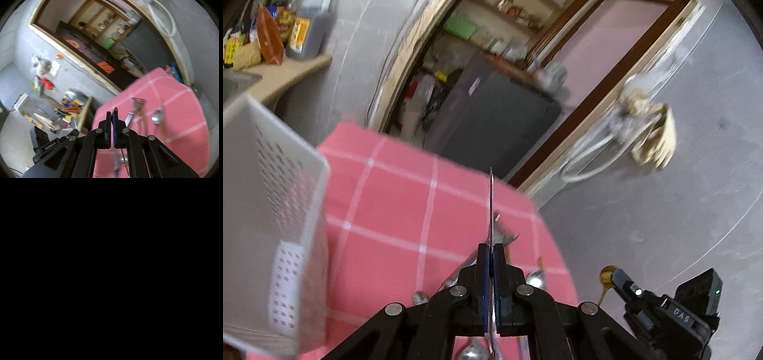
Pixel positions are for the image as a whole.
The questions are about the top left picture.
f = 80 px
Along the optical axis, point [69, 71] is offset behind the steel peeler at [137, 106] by 451mm.
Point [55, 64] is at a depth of 680mm.
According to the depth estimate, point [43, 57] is 633mm from the camera.
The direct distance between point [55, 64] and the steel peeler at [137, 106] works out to 821mm.
